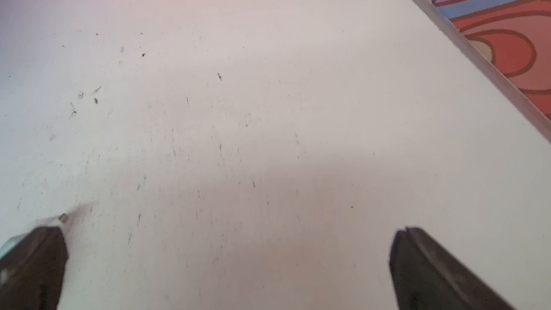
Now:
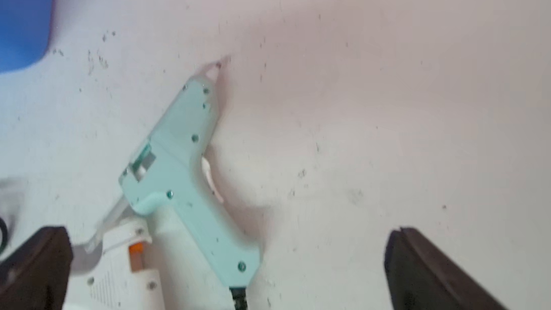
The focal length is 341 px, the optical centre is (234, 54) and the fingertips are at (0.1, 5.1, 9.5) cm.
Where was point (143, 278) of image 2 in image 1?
out of view
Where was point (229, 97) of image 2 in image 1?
[75, 269]
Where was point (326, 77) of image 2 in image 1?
[223, 233]
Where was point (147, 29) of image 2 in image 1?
out of view
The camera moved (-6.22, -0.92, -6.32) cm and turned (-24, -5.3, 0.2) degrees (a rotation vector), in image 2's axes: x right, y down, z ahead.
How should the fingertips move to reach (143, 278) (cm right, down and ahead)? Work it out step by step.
Same point in image 1: out of view, so can't triangulate
Depth ~ 22.2 cm
Right of the camera ~ -5.9 cm
Down from the camera ~ 13.6 cm
Offset = (right, down, depth) - fingertips = (-5.9, 13.6, 22.2) - (0.1, 5.1, 9.5) = (-6.0, 8.5, 12.7) cm
If I closed now, would that point be between the fingertips? no
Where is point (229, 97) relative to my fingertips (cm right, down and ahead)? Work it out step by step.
Same point in image 1: (75, 269)
Lens distortion: small
With the camera's turn undone = (75, 269) rotated by (24, 5.3, -0.2) degrees = (132, 100)
Shift in x = 132 - 229 = -97 px
Pixels from centre = 132 - 234 = -102 px
Depth = (focal length * move right - pixels from centre * move ahead) / shift = (341 * (-6.22) - (-102) * (-6.32)) / (-97) = (-2121.02 - 644.64) / (-97) = -2765.66 / (-97) = 28.5 cm
Right of the camera ~ -0.4 cm
Down from the camera ~ 3.3 cm
Offset = (right, down, depth) - fingertips = (-0.4, 3.3, 28.5) - (0.1, 5.1, 9.5) = (-0.5, -1.8, 19.0) cm
If I closed now, would that point be between the fingertips? no
